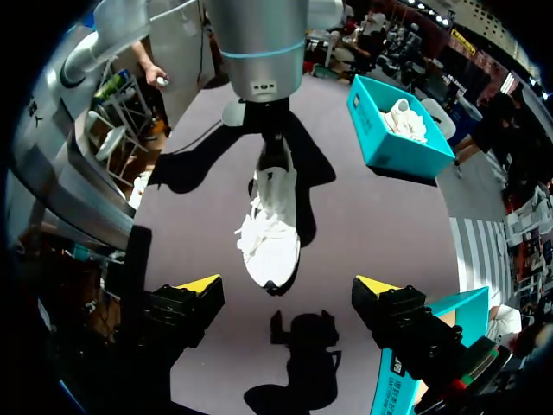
Along the camera's viewing axis, the spot at (377, 79) is two hundred fifty-two centimetres out.
The distance from the shoe @ (272, 234) to the spot at (365, 92) is fifty-three centimetres.
Measured point to point, the spot at (377, 79) and the spot at (443, 245) are three hundred sixty-two centimetres apart.
Looking through the camera, the shoe @ (272, 234) is about thirty-two centimetres away.
